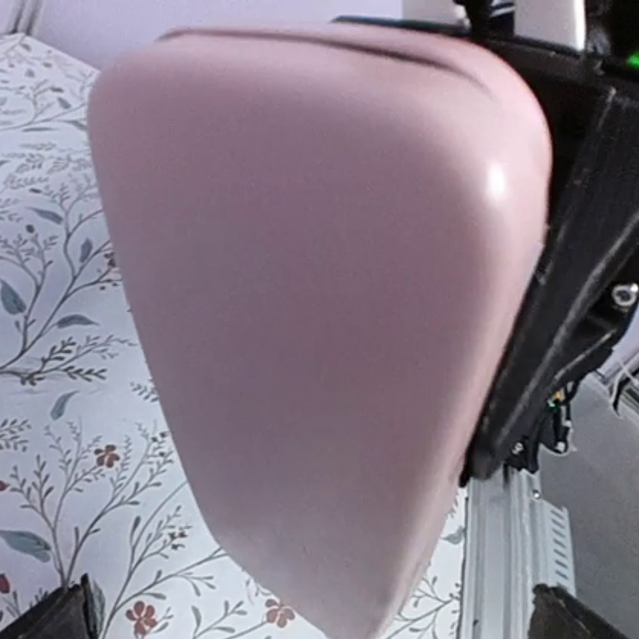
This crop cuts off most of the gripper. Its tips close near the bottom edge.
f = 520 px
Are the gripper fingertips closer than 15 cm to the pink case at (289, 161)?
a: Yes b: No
a
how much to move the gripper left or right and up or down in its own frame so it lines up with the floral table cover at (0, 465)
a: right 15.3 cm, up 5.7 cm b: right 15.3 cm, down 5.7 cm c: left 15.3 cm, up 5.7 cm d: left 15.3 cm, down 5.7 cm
d
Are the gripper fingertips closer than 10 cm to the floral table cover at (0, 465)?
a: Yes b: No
b
